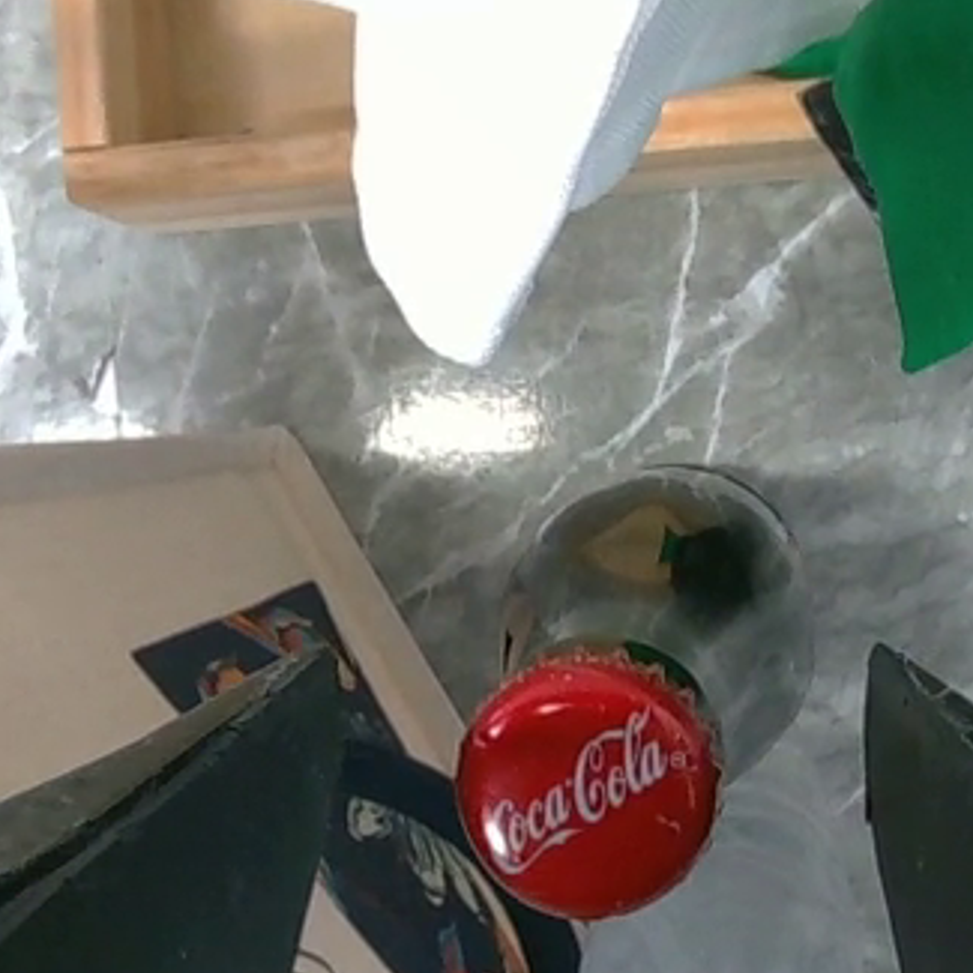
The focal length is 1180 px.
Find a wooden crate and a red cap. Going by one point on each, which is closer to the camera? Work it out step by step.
Wooden crate: pixel (205, 88), depth ≈ 39.8 cm
Red cap: pixel (591, 764), depth ≈ 11.8 cm
Compare the depths: 11.8 < 39.8
Answer: red cap
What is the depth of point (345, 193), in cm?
37.3
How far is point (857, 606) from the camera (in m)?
0.397
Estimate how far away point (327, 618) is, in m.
0.365
